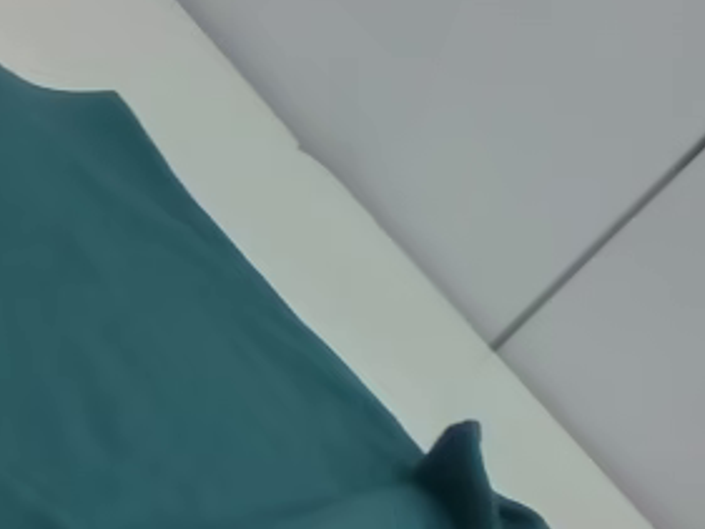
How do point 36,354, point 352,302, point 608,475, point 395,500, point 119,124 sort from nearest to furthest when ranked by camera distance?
point 36,354 < point 395,500 < point 119,124 < point 352,302 < point 608,475

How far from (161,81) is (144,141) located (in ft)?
0.58

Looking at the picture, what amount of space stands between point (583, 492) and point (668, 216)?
0.19 meters

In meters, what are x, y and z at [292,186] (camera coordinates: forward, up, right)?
(0.917, 0.047, -0.036)

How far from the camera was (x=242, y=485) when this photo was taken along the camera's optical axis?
0.51 metres

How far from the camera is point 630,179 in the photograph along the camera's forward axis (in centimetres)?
95.8

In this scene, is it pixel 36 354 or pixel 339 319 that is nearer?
pixel 36 354

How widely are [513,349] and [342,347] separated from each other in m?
0.27

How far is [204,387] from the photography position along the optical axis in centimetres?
54.9

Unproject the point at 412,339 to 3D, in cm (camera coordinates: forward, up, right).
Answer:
(84.5, -4.2, 3.3)

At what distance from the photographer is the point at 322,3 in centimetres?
106.1

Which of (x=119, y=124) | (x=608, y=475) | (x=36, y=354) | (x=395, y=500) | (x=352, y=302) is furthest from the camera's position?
(x=608, y=475)

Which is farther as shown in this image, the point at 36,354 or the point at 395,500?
the point at 395,500

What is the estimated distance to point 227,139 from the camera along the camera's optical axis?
0.88 meters

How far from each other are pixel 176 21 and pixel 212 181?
0.958 ft

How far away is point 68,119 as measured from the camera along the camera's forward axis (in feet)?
2.19

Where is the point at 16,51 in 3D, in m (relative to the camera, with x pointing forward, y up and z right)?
(0.705, 0.099, -0.156)

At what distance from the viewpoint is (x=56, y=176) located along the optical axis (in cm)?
59.8

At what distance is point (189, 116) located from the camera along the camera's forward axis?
0.86 m

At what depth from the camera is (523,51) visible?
1.00m

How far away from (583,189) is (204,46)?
0.909 ft

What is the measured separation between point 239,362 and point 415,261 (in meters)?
0.43

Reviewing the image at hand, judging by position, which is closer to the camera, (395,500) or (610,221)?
(395,500)
